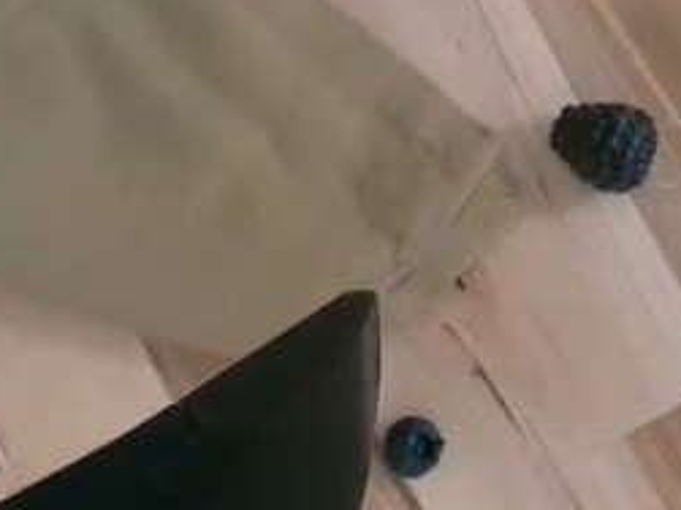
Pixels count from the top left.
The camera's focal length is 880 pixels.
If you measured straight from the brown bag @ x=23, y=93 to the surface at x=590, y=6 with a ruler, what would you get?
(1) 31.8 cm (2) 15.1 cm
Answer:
(2) 15.1 cm
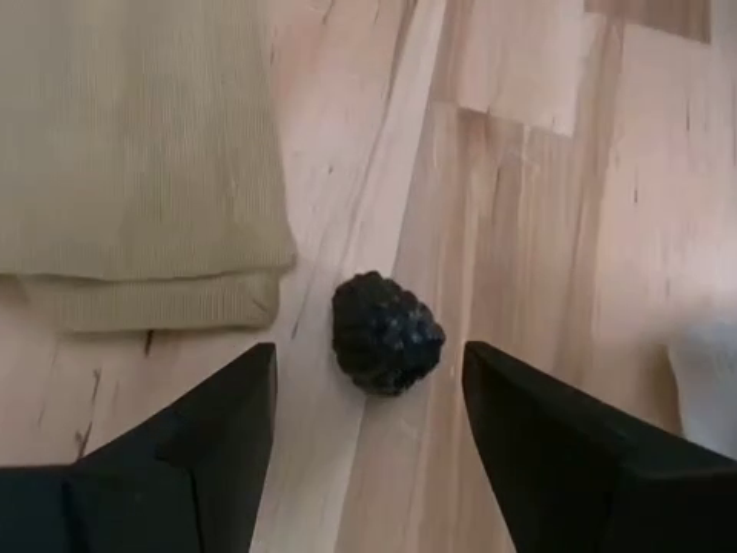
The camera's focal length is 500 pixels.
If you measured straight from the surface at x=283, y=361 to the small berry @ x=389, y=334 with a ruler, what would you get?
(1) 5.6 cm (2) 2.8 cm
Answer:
(2) 2.8 cm
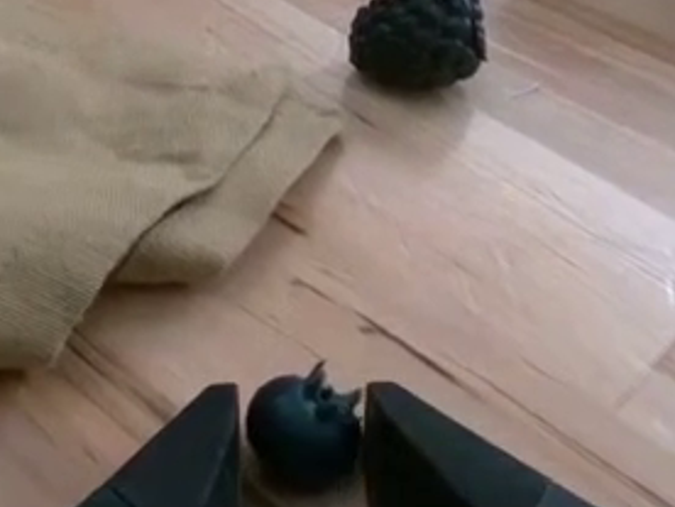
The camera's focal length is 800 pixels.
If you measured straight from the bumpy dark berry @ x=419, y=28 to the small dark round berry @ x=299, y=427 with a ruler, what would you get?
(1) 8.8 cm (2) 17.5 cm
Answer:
(1) 8.8 cm
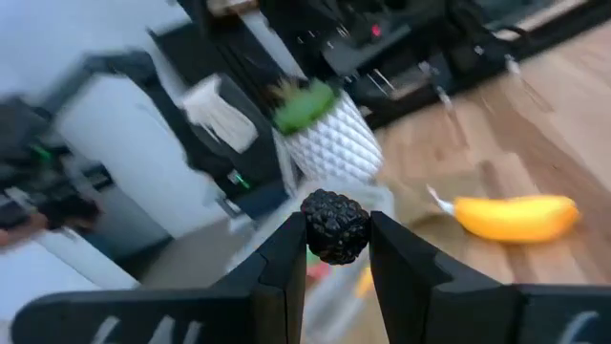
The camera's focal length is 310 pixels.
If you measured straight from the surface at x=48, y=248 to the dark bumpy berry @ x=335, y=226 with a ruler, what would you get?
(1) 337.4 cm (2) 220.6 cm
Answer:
(1) 337.4 cm
